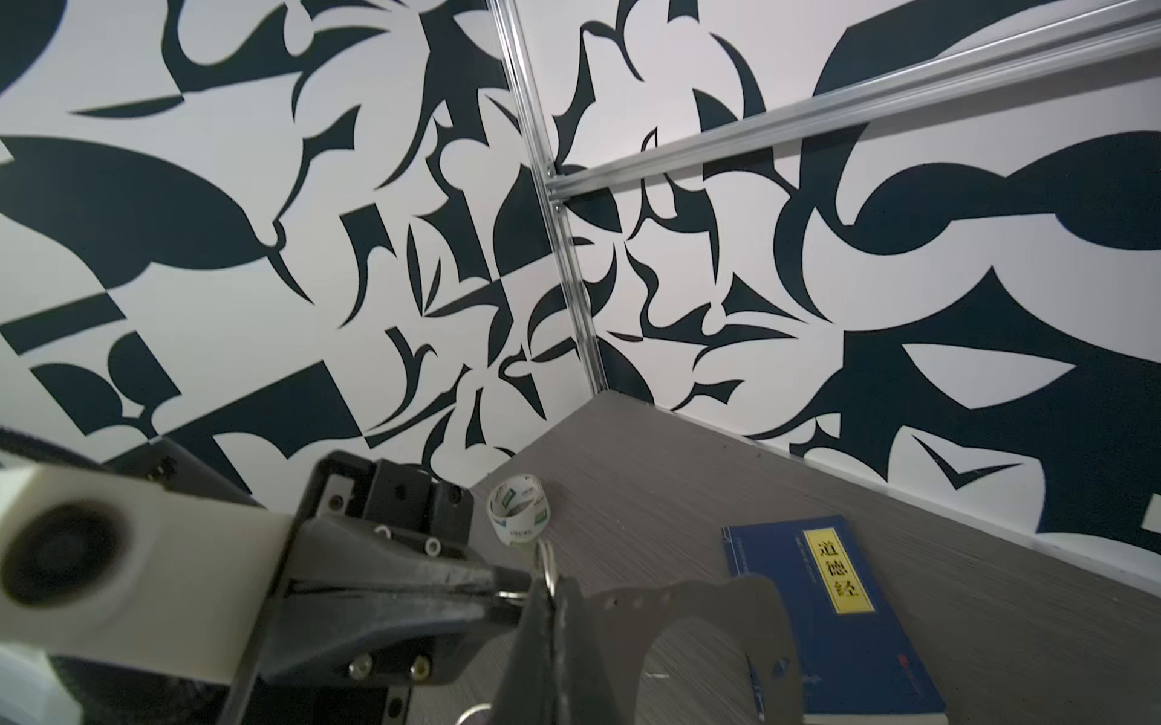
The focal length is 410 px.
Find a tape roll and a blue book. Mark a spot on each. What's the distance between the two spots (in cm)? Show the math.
Tape roll: at (510, 499), depth ≈ 63.8 cm
Blue book: at (865, 675), depth ≈ 33.2 cm
Gap in the image plane ≈ 32.8 cm
Depth gap = 63.8 - 33.2 = 30.6 cm
Distance = √(gap in the image plane² + depth gap²) = √(32.8² + 30.6²) = 44.9 cm
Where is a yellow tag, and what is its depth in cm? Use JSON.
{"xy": [840, 577], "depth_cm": 40.2}
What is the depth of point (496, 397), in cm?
81.8
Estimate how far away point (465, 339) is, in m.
0.757
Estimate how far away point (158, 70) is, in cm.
47.8
